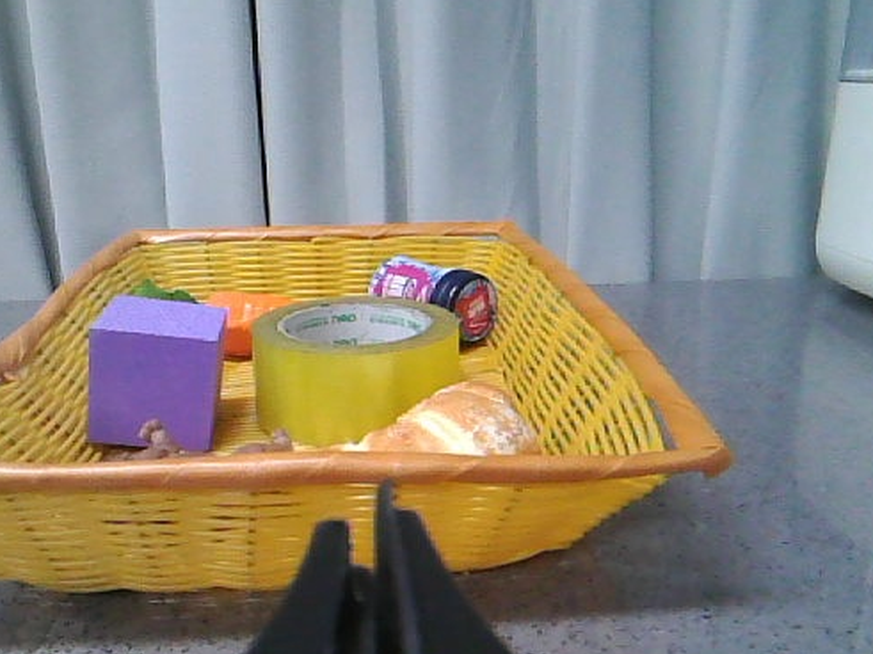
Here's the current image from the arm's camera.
Q1. From the camera's view, which side of the purple block located at (159, 374) should I push, right or left, to slide it toward the translucent yellow tape located at (360, 370)?
A1. Left

Q2. With x growing to the right, is centre_x minus the purple block located at (159, 374)'s x greater than zero?
A2. Yes

